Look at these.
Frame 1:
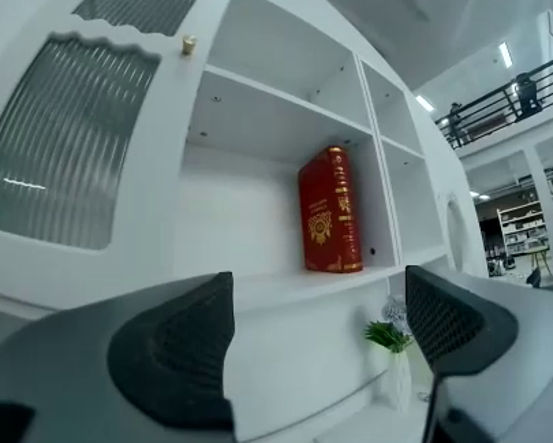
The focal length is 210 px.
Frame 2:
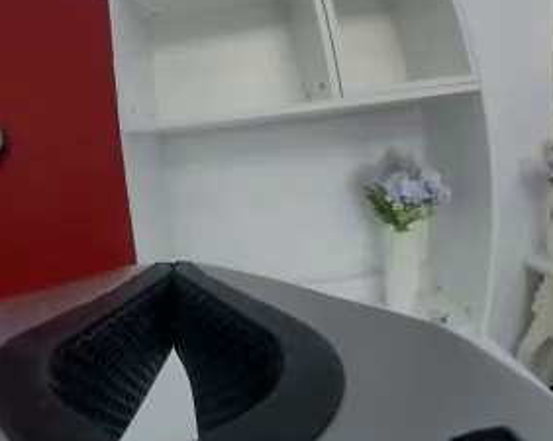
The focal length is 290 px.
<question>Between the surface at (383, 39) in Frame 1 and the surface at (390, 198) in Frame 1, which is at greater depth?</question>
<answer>the surface at (383, 39) in Frame 1</answer>
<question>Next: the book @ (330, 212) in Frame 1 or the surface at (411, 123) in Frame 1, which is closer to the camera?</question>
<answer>the book @ (330, 212) in Frame 1</answer>
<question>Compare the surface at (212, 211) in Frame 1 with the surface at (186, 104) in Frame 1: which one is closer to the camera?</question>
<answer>the surface at (186, 104) in Frame 1</answer>
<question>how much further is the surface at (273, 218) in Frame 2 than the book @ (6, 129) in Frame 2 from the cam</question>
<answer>approximately 25.7 in</answer>
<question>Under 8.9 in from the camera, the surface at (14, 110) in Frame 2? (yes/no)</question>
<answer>yes</answer>
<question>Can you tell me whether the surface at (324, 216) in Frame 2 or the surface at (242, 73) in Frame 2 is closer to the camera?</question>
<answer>the surface at (242, 73) in Frame 2</answer>
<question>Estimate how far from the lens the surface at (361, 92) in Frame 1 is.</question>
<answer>approximately 17.6 in</answer>
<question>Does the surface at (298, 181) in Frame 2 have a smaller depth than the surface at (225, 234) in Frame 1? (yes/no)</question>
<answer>no</answer>
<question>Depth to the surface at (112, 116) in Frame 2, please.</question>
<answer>approximately 7.6 in</answer>
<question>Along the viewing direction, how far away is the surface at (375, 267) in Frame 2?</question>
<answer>approximately 33.3 in</answer>
